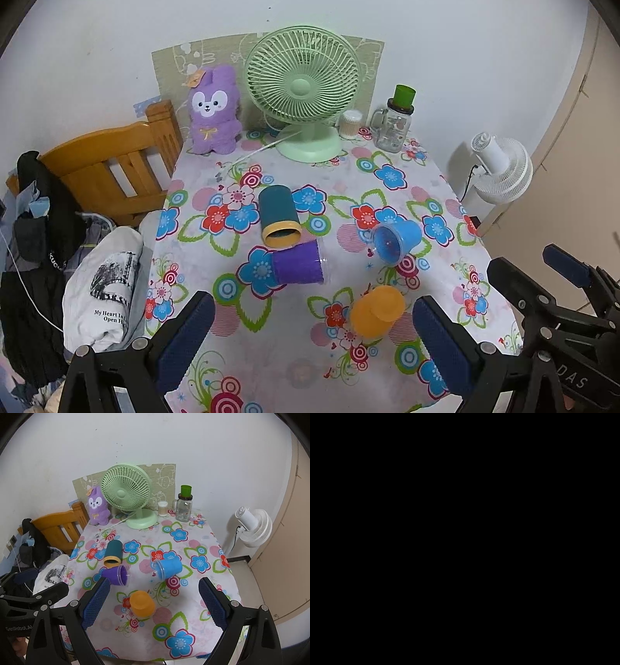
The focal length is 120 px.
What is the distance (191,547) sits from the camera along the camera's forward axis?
48.9 cm

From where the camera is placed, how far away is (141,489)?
403 millimetres

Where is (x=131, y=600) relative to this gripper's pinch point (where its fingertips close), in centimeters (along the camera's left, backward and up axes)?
(5.9, -14.4, -10.3)

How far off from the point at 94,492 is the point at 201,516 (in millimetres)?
629

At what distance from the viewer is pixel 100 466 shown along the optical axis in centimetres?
48.9

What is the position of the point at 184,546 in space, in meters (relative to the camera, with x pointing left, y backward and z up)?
(-0.132, -0.497, -0.003)

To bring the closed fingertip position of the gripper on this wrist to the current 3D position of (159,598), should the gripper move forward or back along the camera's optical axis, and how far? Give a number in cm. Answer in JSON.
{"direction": "forward", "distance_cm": 22.4}

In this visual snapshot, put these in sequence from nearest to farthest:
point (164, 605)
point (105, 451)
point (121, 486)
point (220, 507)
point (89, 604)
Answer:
1. point (89, 604)
2. point (164, 605)
3. point (121, 486)
4. point (105, 451)
5. point (220, 507)

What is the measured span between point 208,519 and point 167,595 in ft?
2.113

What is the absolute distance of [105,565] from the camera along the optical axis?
1.397ft

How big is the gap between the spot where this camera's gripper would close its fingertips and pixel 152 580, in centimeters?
28.3

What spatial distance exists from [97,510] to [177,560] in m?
0.489

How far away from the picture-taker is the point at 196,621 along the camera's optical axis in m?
0.287

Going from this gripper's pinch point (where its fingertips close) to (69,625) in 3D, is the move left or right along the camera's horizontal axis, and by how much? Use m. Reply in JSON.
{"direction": "left", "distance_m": 0.054}

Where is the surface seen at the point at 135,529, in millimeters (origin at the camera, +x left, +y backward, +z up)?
(92, -590, 77)

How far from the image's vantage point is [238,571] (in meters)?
1.148

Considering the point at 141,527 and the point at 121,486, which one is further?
the point at 141,527

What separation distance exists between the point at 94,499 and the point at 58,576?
1.633 ft

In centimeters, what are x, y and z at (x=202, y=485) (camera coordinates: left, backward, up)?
(-28.4, -60.1, 35.2)

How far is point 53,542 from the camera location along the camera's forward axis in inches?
30.92

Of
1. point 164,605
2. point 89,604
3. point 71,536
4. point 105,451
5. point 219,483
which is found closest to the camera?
point 89,604

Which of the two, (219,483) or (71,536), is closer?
(219,483)

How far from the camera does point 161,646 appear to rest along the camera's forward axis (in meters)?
0.244

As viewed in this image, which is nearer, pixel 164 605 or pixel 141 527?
pixel 164 605

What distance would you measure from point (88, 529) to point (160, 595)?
54.9 centimetres

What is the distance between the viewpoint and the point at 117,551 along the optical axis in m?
0.441

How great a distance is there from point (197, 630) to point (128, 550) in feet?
1.316
